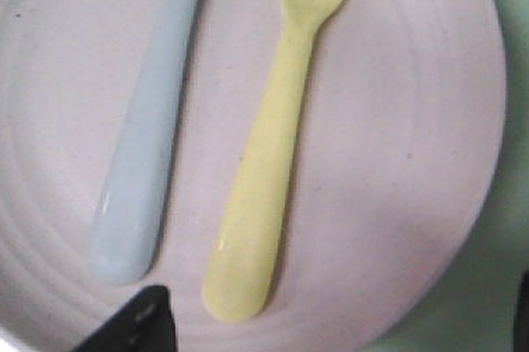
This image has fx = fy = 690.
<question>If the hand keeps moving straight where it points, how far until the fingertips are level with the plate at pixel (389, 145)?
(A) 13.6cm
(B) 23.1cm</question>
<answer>A</answer>
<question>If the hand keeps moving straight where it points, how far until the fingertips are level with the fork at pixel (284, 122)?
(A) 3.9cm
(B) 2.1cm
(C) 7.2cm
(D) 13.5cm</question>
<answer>D</answer>
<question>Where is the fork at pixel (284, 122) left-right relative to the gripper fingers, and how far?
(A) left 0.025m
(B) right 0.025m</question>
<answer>A</answer>
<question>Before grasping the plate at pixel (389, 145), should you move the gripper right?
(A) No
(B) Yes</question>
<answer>B</answer>
